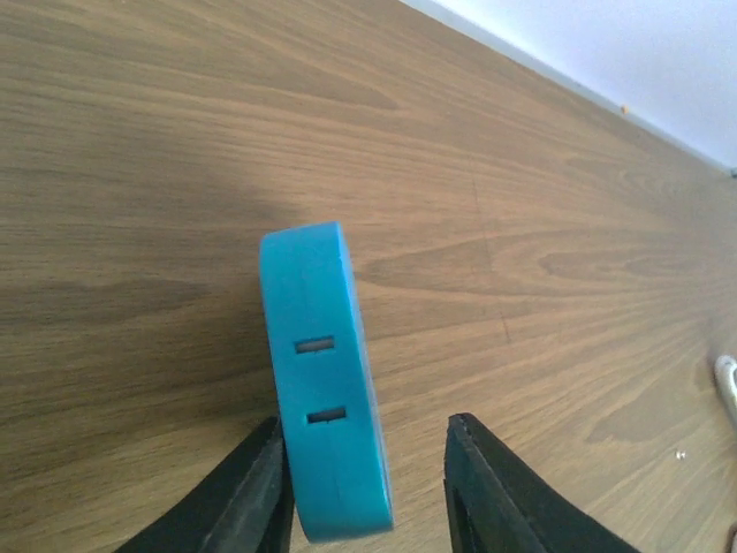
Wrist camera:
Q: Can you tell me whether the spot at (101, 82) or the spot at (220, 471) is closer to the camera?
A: The spot at (220, 471).
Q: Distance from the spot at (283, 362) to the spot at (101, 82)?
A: 3.5in.
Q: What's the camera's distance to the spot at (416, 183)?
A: 7.2in.
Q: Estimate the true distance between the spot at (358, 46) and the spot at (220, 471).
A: 6.6in.
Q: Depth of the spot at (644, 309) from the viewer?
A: 12.5in.
